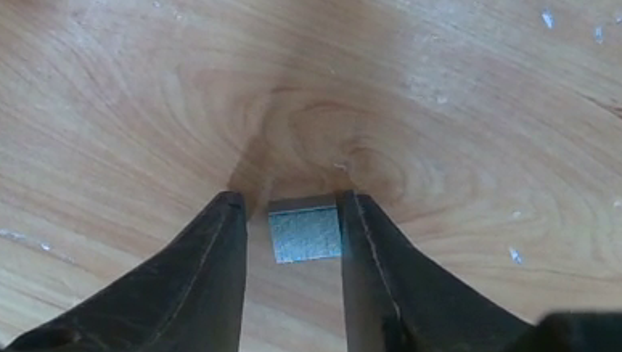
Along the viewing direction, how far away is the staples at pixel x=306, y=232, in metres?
0.154 metres
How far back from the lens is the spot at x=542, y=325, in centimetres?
3.7 centimetres
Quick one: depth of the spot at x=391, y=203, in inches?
6.0 inches
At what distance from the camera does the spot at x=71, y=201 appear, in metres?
0.152 metres
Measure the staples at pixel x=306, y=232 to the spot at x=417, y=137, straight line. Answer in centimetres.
3.2 centimetres
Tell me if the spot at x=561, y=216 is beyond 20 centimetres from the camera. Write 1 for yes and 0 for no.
0
